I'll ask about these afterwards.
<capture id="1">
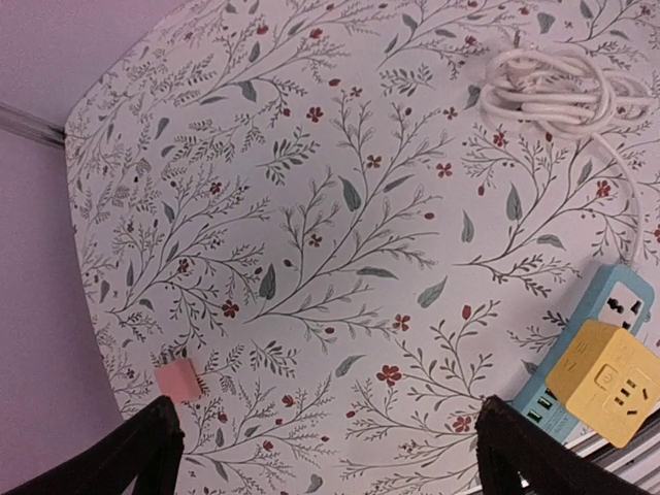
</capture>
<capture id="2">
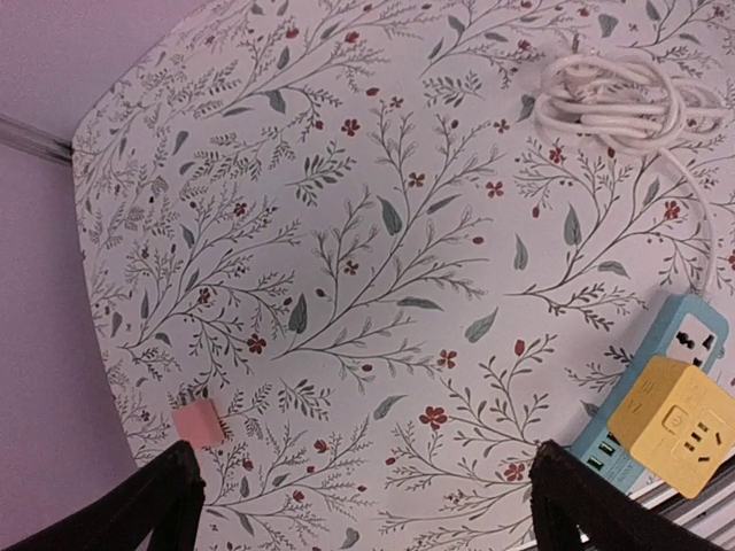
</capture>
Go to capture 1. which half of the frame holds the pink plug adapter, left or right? left
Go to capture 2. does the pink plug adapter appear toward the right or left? left
